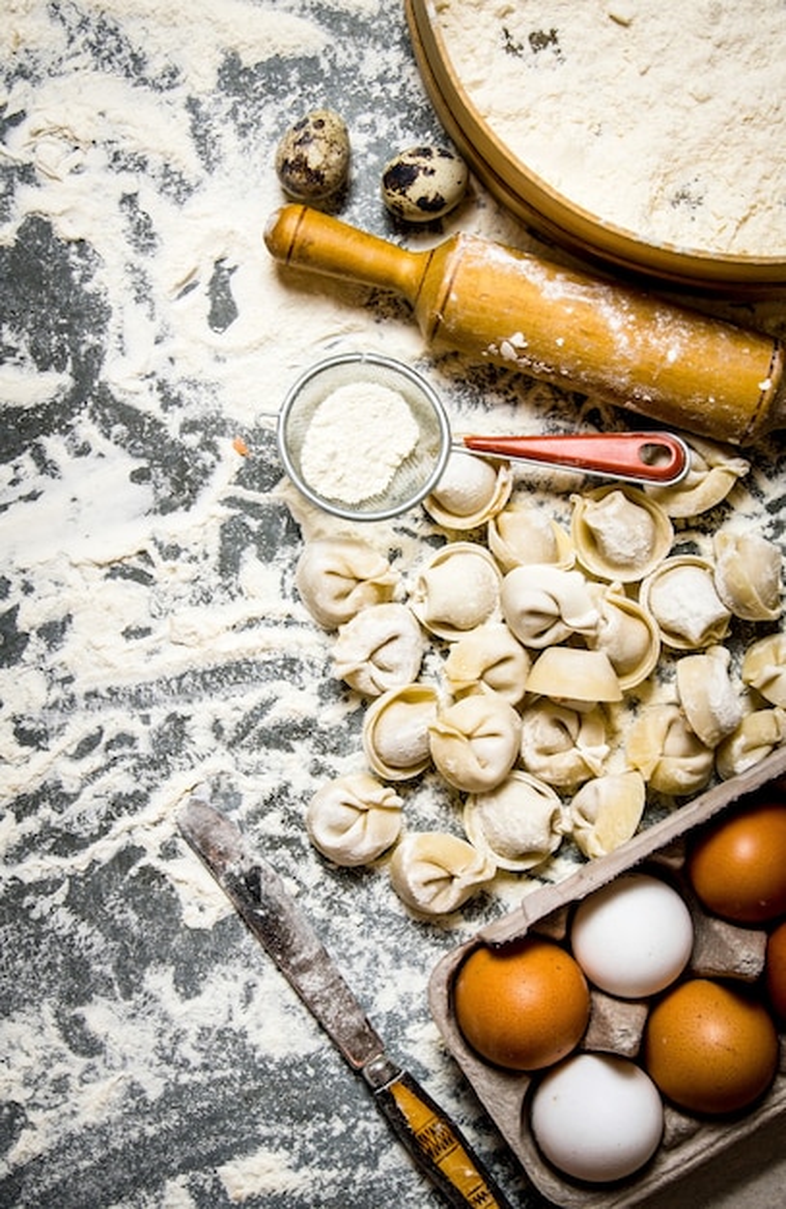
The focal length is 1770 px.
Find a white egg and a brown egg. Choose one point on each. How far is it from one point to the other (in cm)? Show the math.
White egg: at (597, 1117), depth ≈ 57.3 cm
Brown egg: at (522, 1003), depth ≈ 56.6 cm
Offset in the image plane ≈ 4.6 cm
Depth offset = 57.3 − 56.6 = 0.7 cm
Distance = √(offset in the image plane² + depth offset²) = √(4.6² + 0.7²) = 4.7 cm
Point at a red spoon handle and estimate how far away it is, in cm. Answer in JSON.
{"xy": [597, 452], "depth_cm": 61.9}
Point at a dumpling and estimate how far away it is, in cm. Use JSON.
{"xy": [439, 871], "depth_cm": 61.4}
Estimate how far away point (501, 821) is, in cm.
62.0
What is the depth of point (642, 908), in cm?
58.2
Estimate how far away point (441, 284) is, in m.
0.608
